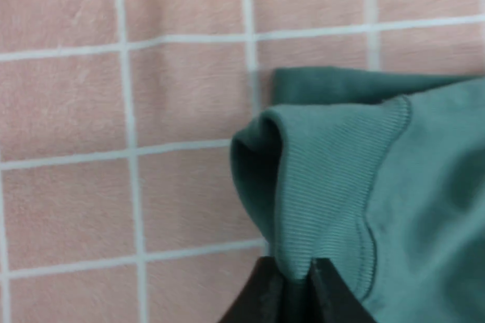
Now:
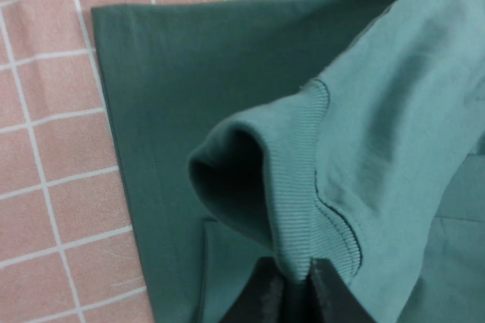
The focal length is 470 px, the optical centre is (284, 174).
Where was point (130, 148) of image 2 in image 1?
hidden
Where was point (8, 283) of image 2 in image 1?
out of view
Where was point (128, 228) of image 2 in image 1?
out of view
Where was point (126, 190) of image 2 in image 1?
out of view
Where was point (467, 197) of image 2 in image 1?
out of view
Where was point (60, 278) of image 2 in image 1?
out of view
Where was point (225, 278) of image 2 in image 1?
out of view
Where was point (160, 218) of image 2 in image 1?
out of view
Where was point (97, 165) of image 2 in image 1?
out of view
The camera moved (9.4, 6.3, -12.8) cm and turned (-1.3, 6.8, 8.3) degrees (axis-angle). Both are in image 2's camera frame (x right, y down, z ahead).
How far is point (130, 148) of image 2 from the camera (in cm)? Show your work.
In image 1: hidden, so can't triangulate
Depth ≈ 29.7 cm
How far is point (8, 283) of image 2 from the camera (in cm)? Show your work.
In image 1: out of view, so can't triangulate
Depth ≈ 27.8 cm
